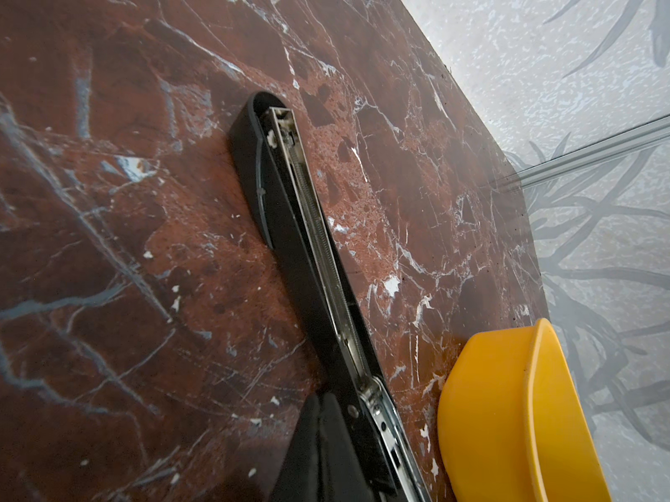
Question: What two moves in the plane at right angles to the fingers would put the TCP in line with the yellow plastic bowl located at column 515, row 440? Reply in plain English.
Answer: That's 0.116 m right and 0.080 m down.

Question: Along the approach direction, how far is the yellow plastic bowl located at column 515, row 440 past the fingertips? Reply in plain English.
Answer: Close to 0.038 m.

